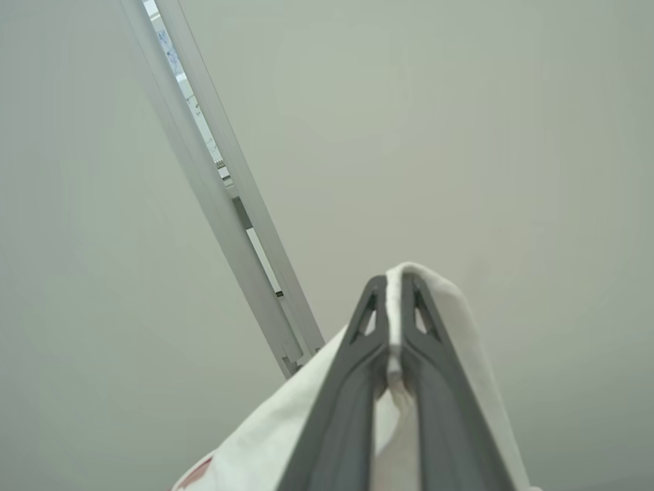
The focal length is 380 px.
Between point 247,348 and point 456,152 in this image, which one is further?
point 247,348

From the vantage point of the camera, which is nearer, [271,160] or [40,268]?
[271,160]

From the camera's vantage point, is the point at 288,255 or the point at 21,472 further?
the point at 21,472

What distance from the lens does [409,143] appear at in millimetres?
473

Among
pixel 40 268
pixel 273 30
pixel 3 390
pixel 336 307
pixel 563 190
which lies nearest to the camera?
pixel 563 190

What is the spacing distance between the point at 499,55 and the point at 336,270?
0.339m

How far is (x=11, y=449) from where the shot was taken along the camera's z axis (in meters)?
0.773

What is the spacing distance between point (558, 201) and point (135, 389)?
2.341 ft

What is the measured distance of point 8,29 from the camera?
1.837 ft

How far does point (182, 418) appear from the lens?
66.1 cm

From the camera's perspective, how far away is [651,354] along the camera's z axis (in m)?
0.448

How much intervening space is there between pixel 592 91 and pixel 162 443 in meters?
0.839

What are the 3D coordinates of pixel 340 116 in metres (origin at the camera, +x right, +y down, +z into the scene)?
(0.019, -0.163, 0.486)

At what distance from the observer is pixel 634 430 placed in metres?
0.475

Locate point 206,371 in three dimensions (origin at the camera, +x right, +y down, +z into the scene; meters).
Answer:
(-0.189, 0.201, 0.628)

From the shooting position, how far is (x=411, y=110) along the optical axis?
1.519 ft

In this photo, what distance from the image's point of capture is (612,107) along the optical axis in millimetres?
405

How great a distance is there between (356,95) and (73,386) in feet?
2.216

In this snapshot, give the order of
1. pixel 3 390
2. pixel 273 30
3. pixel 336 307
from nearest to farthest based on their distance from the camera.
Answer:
pixel 273 30, pixel 336 307, pixel 3 390

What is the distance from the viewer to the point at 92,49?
541mm

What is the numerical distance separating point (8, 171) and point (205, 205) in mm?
314

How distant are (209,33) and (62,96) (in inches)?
9.25

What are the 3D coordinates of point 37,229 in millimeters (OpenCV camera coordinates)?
(-442, -25, 639)
